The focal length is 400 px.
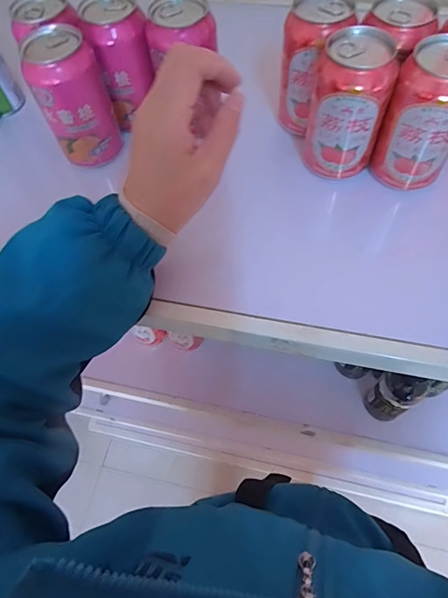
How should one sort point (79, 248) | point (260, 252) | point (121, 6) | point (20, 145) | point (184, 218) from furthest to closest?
point (20, 145), point (260, 252), point (121, 6), point (184, 218), point (79, 248)

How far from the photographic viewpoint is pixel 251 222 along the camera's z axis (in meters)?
0.475

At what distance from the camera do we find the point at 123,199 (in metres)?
0.297

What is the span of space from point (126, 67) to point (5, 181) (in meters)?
0.486

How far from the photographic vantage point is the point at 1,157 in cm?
71.9

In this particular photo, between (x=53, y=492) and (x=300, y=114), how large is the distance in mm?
409

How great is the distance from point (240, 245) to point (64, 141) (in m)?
0.212

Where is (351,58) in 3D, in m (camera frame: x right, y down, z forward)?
(0.099, -0.186, 0.315)

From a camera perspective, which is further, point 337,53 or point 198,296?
point 198,296

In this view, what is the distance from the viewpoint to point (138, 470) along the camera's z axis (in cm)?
137.6

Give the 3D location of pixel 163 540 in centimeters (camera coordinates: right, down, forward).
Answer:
(-3.9, 15.5, 26.0)

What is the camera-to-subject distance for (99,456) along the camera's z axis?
4.439ft

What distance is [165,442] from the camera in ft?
4.412

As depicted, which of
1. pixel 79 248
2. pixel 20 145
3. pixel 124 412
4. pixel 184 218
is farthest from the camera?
pixel 124 412

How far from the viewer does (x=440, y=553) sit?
3.983ft

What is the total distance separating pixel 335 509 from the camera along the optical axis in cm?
41.0

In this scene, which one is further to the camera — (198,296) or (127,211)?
(198,296)

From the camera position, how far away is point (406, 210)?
44.8cm

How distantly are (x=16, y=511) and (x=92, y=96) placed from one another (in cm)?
34.2

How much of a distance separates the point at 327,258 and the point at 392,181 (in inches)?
4.75

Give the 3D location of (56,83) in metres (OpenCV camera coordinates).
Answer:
(-0.145, -0.186, 0.349)

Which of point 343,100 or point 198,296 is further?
point 198,296

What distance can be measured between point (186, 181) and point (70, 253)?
9.2 centimetres
